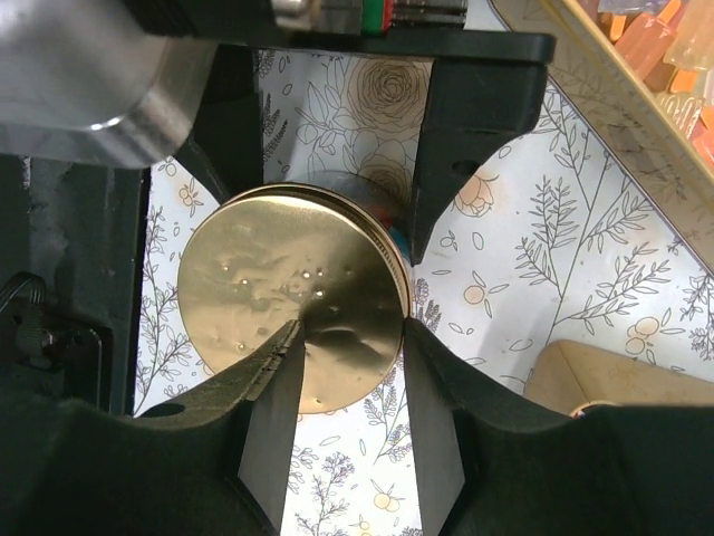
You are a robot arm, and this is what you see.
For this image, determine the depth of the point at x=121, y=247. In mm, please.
237 millimetres

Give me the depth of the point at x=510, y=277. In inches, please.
7.9 inches

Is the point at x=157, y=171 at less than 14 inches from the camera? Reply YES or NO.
YES

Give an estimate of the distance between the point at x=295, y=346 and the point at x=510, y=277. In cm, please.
11.8 centimetres

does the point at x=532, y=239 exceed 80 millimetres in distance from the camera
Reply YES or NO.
YES

